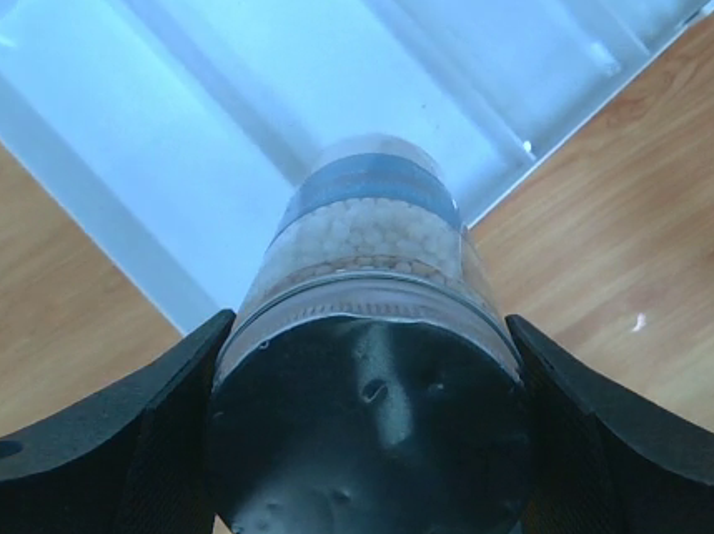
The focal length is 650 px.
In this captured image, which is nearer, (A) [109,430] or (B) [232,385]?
(A) [109,430]

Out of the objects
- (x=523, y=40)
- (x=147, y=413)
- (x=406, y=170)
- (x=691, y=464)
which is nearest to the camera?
(x=691, y=464)

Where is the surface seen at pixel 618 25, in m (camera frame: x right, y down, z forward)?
(0.138, -0.128, 0.333)

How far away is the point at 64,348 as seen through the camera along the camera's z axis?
38.9 centimetres

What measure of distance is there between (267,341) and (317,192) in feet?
0.218

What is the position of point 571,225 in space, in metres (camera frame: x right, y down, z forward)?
(0.124, -0.024, 0.371)

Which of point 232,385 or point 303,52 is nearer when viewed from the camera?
point 232,385

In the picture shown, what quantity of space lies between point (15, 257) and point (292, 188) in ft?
0.551

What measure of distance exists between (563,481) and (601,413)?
13 millimetres

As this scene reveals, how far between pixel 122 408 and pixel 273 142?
29.1cm

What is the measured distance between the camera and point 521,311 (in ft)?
1.242

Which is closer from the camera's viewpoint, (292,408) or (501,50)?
(292,408)

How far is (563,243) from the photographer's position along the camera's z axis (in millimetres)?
373

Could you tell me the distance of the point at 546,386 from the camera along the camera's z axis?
0.102 metres

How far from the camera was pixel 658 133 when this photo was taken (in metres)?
0.364

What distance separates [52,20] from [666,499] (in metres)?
0.398

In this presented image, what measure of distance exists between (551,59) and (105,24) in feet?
0.828

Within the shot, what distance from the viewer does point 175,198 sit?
37.4cm

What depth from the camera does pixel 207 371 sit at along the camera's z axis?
11.1 cm

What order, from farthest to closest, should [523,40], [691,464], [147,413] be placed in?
1. [523,40]
2. [147,413]
3. [691,464]

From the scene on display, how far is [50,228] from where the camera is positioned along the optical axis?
381 millimetres

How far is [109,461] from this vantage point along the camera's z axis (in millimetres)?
76

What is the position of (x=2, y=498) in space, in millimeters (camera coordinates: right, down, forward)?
(-28, 18, 52)
